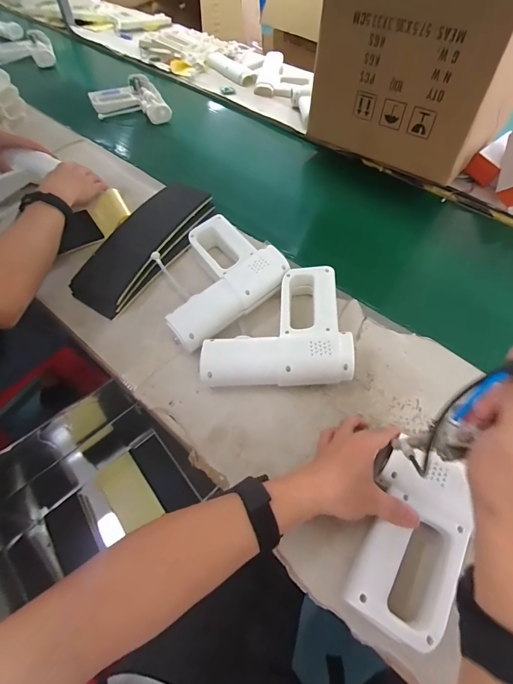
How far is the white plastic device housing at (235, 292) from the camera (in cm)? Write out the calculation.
Opposite edges: (168, 325), (277, 248)
True size ≈ 22.5 cm
Apparent size = √((277 − 168)² + (325 − 248)²) = 133 px
Focal length ≈ 350 px
Depth = focal length × true size / apparent size = 350 × 22.5 / 133 = 59.2 cm
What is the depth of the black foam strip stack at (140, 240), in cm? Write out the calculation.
Opposite edges: (84, 304), (201, 190)
True size ≈ 30.7 cm
Apparent size = √((201 − 84)² + (304 − 190)²) = 163 px
Depth = focal length × true size / apparent size = 350 × 30.7 / 163 = 65.9 cm
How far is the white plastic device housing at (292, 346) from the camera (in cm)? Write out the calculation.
Opposite edges: (199, 355), (355, 354)
True size ≈ 23.5 cm
Apparent size = √((355 − 199)² + (355 − 354)²) = 156 px
Depth = focal length × true size / apparent size = 350 × 23.5 / 156 = 52.7 cm
